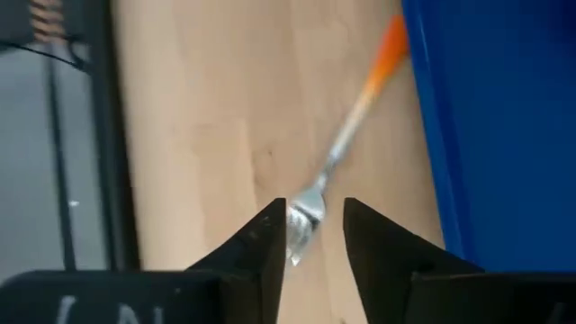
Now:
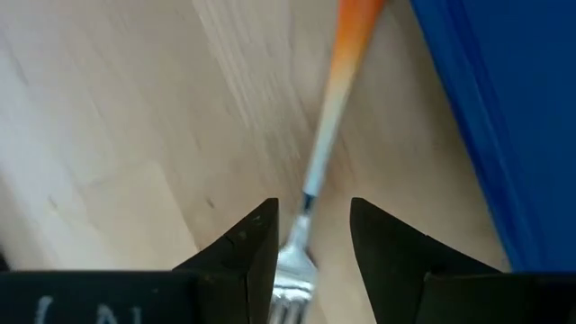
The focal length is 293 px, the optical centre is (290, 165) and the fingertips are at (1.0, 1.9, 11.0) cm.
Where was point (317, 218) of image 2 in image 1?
[334, 178]
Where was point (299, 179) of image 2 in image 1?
[329, 149]
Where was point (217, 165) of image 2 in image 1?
[281, 130]
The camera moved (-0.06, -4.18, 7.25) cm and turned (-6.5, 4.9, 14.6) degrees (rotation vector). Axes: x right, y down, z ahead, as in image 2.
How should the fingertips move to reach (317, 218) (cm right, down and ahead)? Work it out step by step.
Same point in image 1: (334, 178)
Lens distortion: small
Without the rotation = (334, 178) rotated by (6.5, -4.9, -14.6) degrees = (307, 137)
Parallax in y = 137 - 218 = -81 px
Pixels from centre = 137 - 165 = -28 px
Depth = (focal length * move down - pixels from centre * move ahead) / parallax = (293 * (-4.18) - (-28) * 7.25) / (-81) = (-1224.74 - (-203)) / (-81) = -1021.74 / (-81) = 12.6 cm
Right of the camera = (x - centre x) * depth / focal length = (317 - 290) * 12.6 / 293 = 1.2 cm
Down from the camera = (y - centre y) * depth / focal length = (218 - 165) * 12.6 / 293 = 2.3 cm
Offset = (right, down, depth) - fingertips = (1.2, 2.3, 12.6) - (1.0, 1.9, 11.0) = (0.2, 0.4, 1.6) cm
Between the fingers? maybe
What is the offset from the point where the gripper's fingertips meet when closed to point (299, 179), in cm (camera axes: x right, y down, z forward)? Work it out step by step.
Same point in image 1: (329, 149)
Lens distortion: small
Without the rotation = (329, 149) rotated by (6.5, -4.9, -14.6) degrees = (295, 110)
Parallax in y = 110 - 179 = -69 px
Pixels from centre = 110 - 165 = -55 px
Depth = (focal length * move down - pixels from centre * move ahead) / parallax = (293 * (-4.18) - (-55) * 7.25) / (-69) = (-1224.74 - (-398.75)) / (-69) = -825.99 / (-69) = 12.0 cm
Right of the camera = (x - centre x) * depth / focal length = (299 - 290) * 12.0 / 293 = 0.4 cm
Down from the camera = (y - centre y) * depth / focal length = (179 - 165) * 12.0 / 293 = 0.6 cm
Offset = (right, down, depth) - fingertips = (0.4, 0.6, 12.0) - (1.0, 1.9, 11.0) = (-0.6, -1.3, 1.0) cm
Between the fingers? maybe
